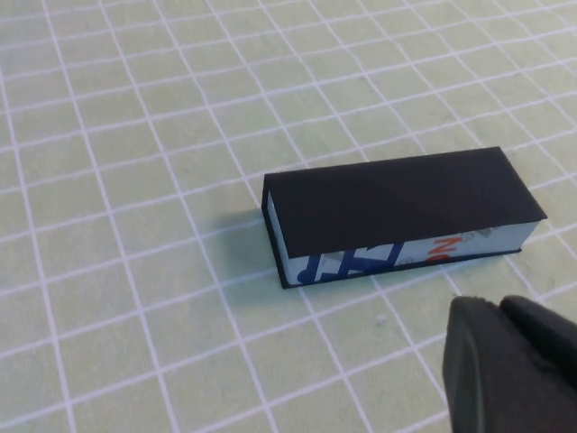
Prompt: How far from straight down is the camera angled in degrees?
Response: 39 degrees.

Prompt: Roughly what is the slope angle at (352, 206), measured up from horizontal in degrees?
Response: 2 degrees.

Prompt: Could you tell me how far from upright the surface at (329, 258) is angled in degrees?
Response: 3 degrees.

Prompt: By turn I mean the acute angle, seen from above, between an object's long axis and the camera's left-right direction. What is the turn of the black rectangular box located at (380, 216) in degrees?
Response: 13 degrees.

